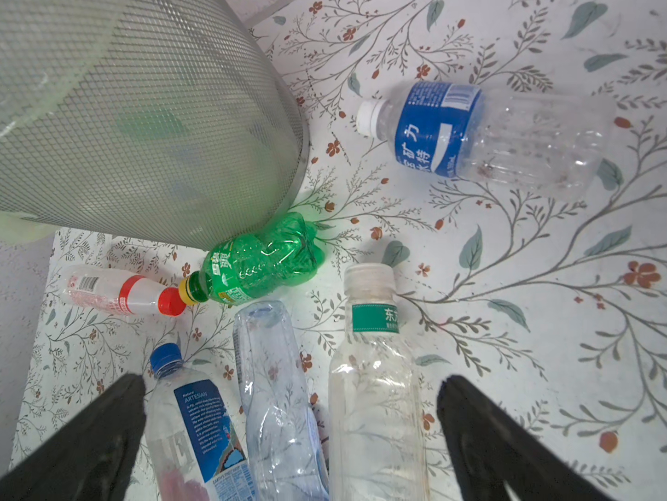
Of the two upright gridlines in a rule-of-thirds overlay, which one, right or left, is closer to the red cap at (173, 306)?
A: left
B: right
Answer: A
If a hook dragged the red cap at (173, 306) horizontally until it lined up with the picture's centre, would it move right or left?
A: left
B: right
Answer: B
